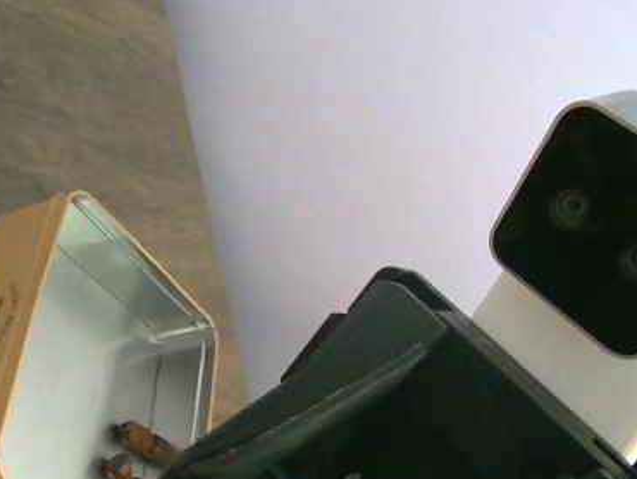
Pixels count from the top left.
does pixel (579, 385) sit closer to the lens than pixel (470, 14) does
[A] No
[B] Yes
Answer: B
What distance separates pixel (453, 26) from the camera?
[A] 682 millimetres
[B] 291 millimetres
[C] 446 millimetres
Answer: A
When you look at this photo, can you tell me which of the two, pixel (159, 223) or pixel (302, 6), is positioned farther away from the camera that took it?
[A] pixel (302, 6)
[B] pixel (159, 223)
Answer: A
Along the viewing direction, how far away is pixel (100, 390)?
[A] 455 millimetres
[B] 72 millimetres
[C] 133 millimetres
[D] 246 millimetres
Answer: A
